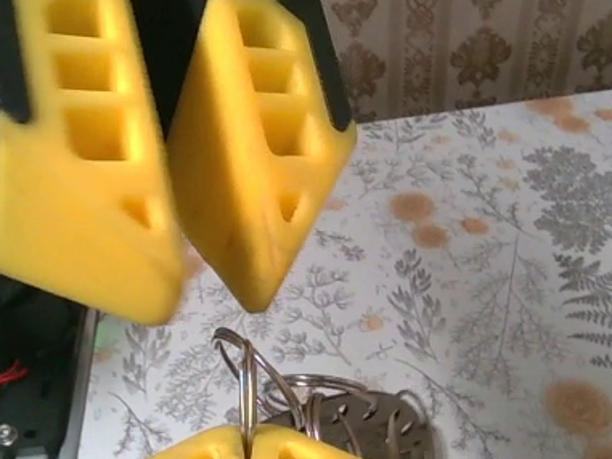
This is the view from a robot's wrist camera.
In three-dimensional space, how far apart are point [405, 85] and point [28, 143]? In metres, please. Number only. 0.681
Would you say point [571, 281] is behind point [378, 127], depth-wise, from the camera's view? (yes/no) no
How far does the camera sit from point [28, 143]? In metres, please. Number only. 0.090
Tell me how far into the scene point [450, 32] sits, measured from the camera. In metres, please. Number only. 0.700
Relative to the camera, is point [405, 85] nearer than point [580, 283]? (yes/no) no
